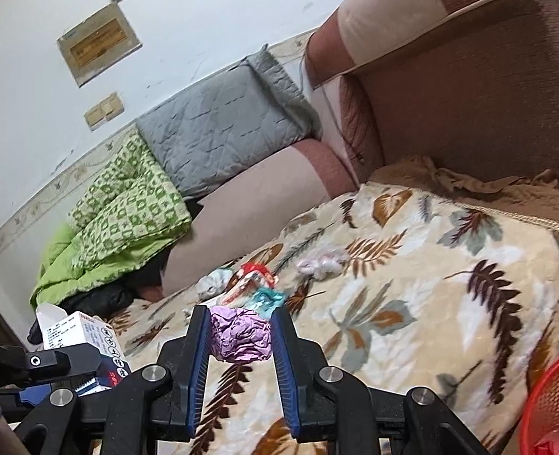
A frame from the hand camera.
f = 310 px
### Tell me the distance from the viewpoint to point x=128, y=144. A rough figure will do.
102 cm.

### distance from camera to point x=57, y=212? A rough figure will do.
Roughly 107 cm from the viewpoint.

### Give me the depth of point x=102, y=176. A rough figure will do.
Point x=102, y=176 sits about 102 cm away.

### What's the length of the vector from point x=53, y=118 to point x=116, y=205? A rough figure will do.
Just about 56 cm.

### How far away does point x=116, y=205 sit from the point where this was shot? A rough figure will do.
Roughly 95 cm.

